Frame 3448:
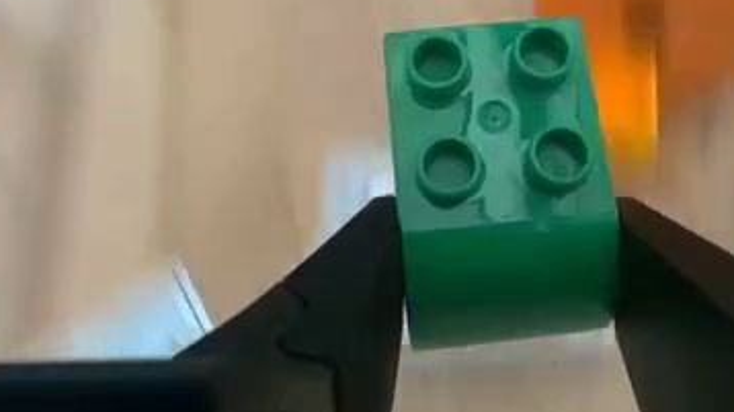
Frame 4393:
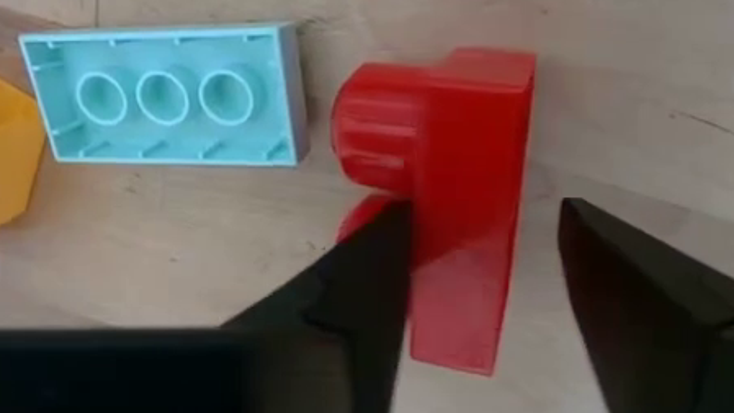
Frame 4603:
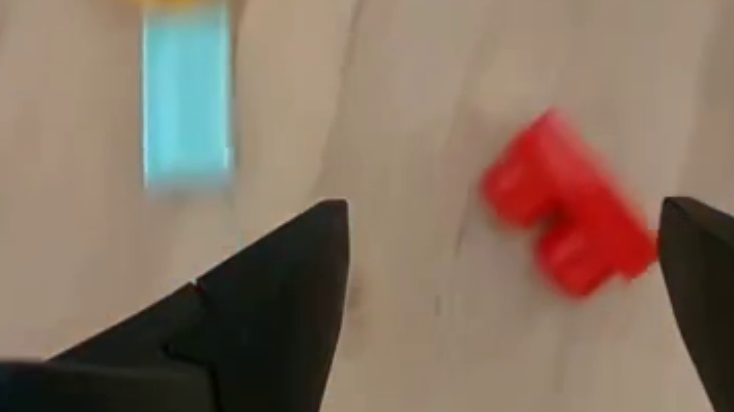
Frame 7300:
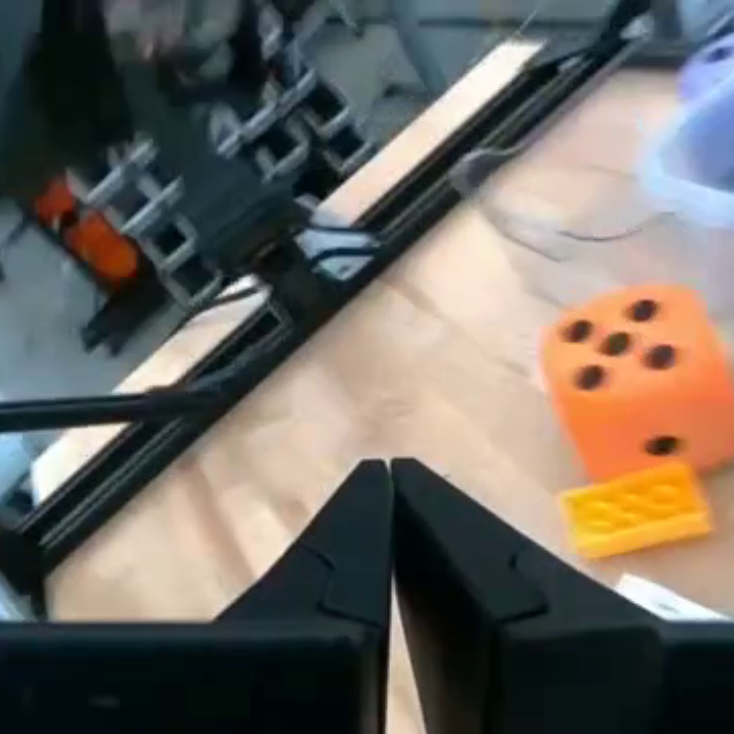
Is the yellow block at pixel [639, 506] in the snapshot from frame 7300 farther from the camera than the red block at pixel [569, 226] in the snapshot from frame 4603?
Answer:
yes
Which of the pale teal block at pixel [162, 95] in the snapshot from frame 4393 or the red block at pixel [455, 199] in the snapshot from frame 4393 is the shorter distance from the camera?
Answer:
the red block
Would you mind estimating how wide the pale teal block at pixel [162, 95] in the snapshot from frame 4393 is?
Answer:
0.031 m
